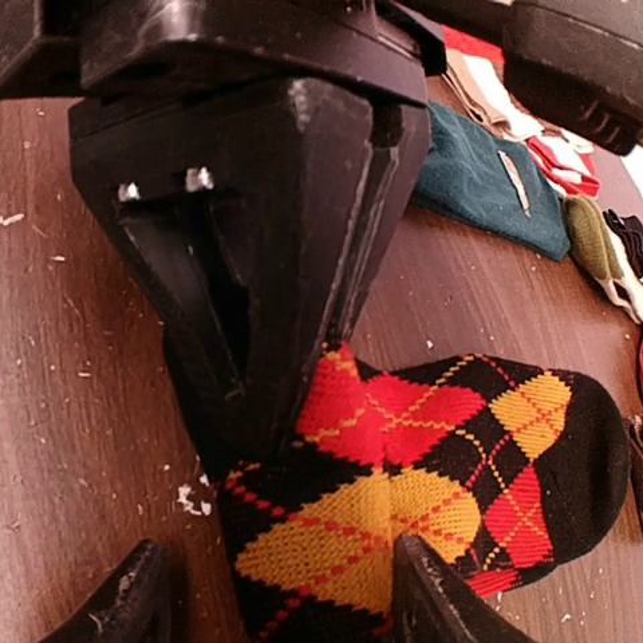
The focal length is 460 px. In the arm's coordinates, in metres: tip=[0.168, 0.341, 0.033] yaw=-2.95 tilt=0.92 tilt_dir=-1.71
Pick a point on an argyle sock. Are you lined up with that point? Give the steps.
Argyle sock: at (489, 456)
Where the gripper would land if lowered straight down: (281, 562)
Gap right in the picture ≈ 0.075 m
Gap up in the picture ≈ 0.025 m
Picture right, in the arm's axes = (cos(yaw), sin(yaw)) = (cos(-2.95), sin(-2.95)) = (-0.982, -0.190)
Picture up, in the arm's axes = (-sin(yaw), cos(yaw)) = (0.190, -0.982)
Move = gap right × picture right + gap up × picture up = 0.075 × (-0.982, -0.190) + 0.025 × (0.190, -0.982) = (-0.069, -0.039) m
Target = tip + move = (0.168, 0.341) + (-0.069, -0.039) = (0.099, 0.302) m
Length of the move = √((-0.069)² + (-0.039)²) = 0.079 m
Lined up (within 0.02 m)? 0.079 ≥ 0.02, so no
